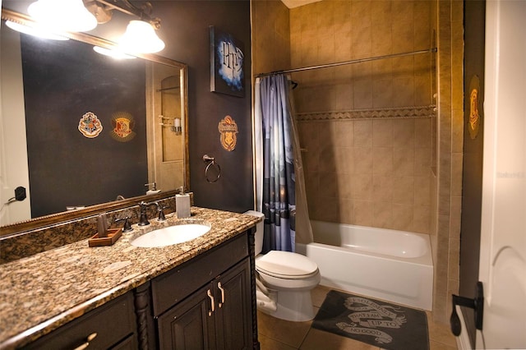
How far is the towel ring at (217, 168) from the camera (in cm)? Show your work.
Opposite edges: (207, 154), (211, 183)
Actual span ≈ 21.2 cm
Span in pixels = sqrt((211 - 207)^2 + (183 - 154)^2) = 29 px
Focal length ≈ 280 px
Distance from the camera = focal length * actual span / span in pixels = 280 * 21.2 / 29 = 204.7 cm
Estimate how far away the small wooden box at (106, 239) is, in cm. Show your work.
Opposite edges: (88, 242), (121, 234)
Actual span ≈ 14.3 cm
Span in pixels = sqrt((121 - 88)^2 + (242 - 234)^2) = 34 px
Distance from the camera = focal length * actual span / span in pixels = 280 * 14.3 / 34 = 117.8 cm
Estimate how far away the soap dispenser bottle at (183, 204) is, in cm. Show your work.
Opposite edges: (182, 186), (182, 218)
Actual span ≈ 18.5 cm
Span in pixels = 218 - 186 = 32 px
Distance from the camera = focal length * actual span / span in pixels = 280 * 18.5 / 32 = 161.9 cm
